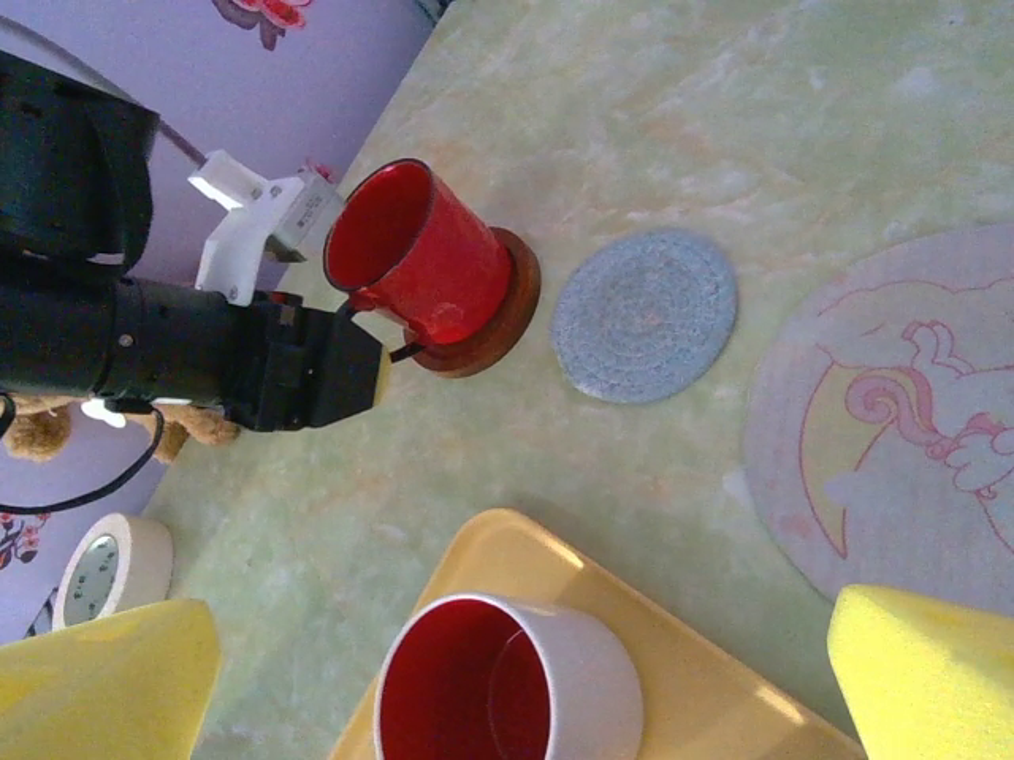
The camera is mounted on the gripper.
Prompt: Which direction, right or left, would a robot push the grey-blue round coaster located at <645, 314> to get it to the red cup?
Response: Left

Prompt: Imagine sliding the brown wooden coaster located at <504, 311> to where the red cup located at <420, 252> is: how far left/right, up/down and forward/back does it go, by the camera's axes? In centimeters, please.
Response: 4.5 cm to the left, 2.6 cm up, 5.5 cm back

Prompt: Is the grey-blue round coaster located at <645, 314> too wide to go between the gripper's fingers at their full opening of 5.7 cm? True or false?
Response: True

